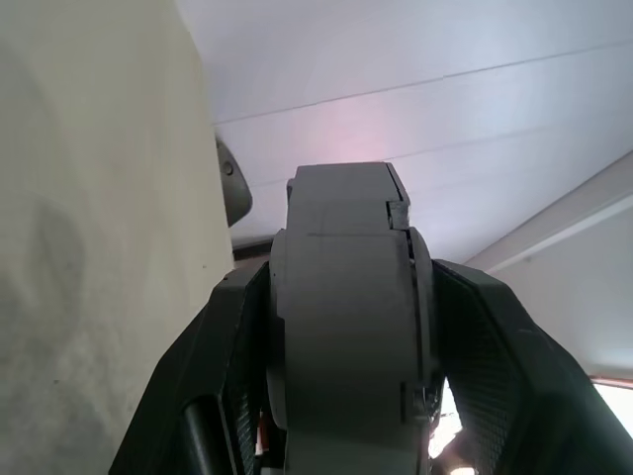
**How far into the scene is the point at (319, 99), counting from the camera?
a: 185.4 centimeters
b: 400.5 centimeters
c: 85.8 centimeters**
c

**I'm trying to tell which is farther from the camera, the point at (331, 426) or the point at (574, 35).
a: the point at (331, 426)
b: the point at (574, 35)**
b

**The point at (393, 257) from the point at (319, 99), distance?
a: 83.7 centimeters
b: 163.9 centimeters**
a

